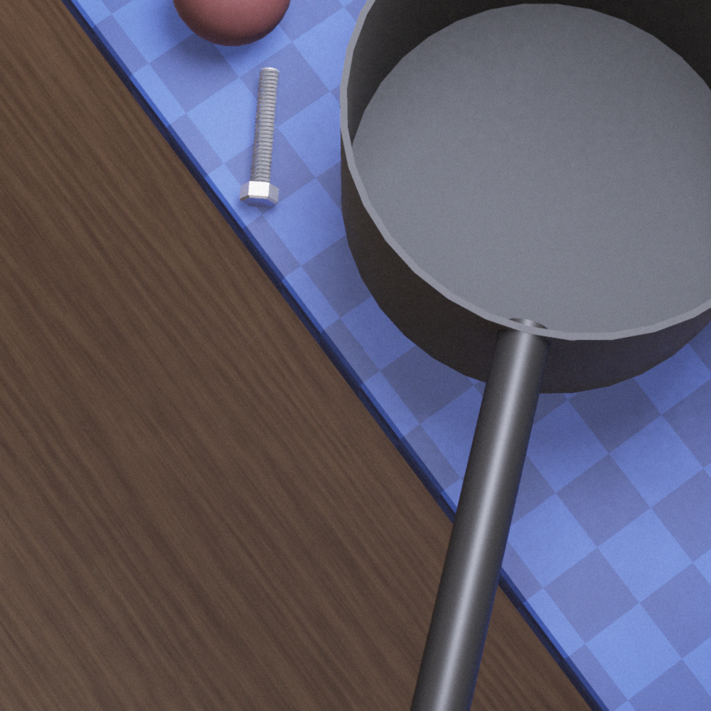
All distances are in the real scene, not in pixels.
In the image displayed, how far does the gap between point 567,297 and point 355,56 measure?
0.527ft

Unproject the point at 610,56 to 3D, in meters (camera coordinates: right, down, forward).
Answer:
(0.122, -0.143, 0.943)

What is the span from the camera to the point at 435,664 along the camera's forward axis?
739 millimetres

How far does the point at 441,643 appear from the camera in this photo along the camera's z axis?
2.436 feet

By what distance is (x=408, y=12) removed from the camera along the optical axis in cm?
89.2

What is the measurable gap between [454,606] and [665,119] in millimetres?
300

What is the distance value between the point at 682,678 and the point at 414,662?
76.5 cm

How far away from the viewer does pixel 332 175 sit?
3.048 ft

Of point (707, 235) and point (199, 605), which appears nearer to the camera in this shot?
point (707, 235)

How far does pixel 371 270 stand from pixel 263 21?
0.421 feet

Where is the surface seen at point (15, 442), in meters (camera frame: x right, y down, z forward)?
(-0.286, 0.073, 1.663)

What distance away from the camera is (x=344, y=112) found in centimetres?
81.5

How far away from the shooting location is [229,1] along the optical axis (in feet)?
2.933

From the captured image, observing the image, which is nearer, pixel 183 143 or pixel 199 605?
pixel 183 143

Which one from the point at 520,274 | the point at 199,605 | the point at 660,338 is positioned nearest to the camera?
the point at 660,338

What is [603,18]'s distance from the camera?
0.947 m

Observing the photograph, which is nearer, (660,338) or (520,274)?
(660,338)

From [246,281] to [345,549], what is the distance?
0.808 ft

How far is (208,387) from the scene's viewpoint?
1.679 metres

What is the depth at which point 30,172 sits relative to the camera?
5.638ft

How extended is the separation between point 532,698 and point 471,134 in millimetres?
800

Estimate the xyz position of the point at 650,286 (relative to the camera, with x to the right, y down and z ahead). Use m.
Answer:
(0.137, -0.032, 0.917)

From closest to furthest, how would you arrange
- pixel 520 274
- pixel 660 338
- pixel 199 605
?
pixel 660 338
pixel 520 274
pixel 199 605
